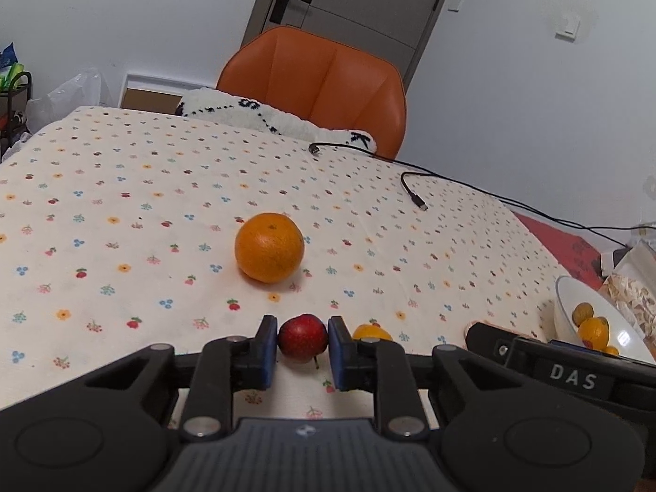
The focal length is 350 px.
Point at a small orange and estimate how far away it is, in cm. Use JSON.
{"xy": [592, 331], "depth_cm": 25.0}
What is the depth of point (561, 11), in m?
0.794
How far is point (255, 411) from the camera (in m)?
0.141
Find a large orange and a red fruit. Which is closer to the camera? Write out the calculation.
Large orange: pixel (270, 247), depth ~ 19.5 cm
Red fruit: pixel (301, 340), depth ~ 13.9 cm
Depths: 13.9 < 19.5
Closer to the camera: red fruit
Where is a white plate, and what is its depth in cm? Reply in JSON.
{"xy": [571, 291], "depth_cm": 30.6}
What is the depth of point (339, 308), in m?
0.217
